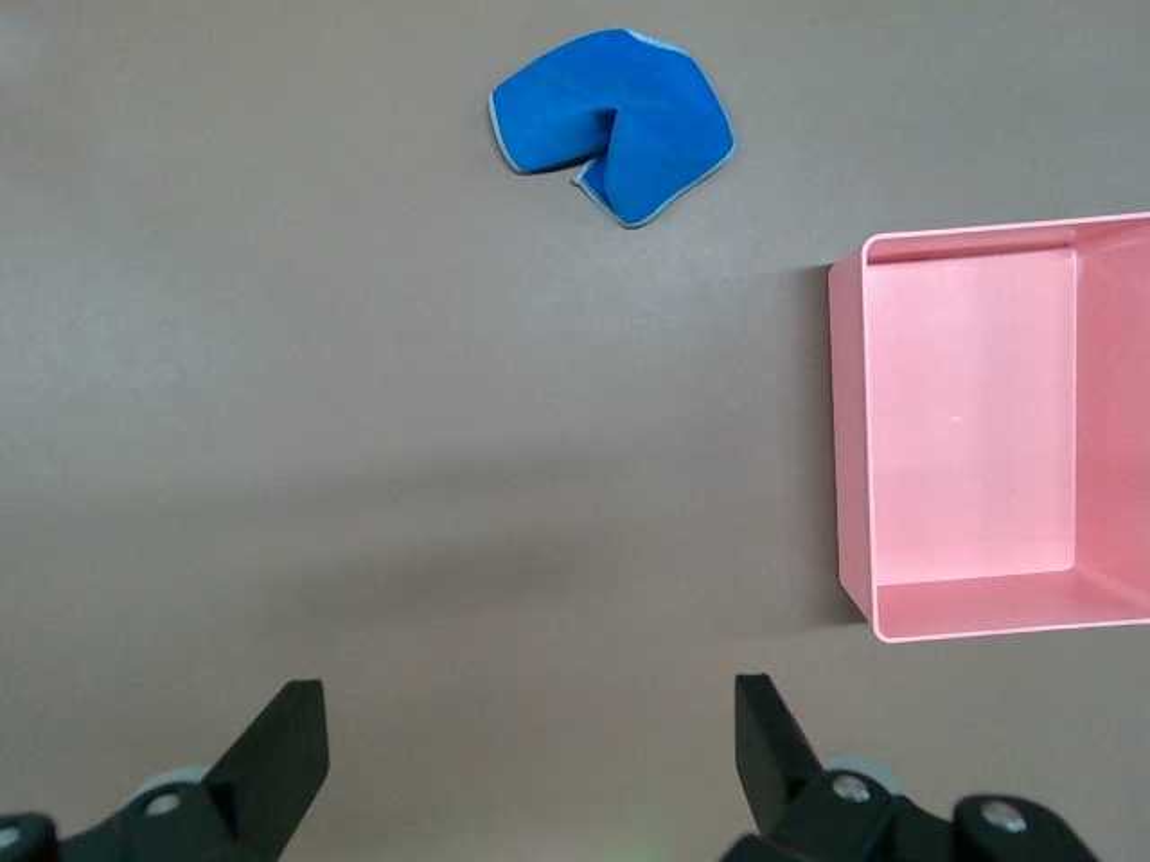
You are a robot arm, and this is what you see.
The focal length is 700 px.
How wide does the blue cloth measure?
(1) 15.7 cm (2) 7.3 cm

(1)

Guess how far the pink bin is from the lens.
(1) 317.3 cm (2) 183.3 cm (3) 105.9 cm (4) 61.2 cm

(4)

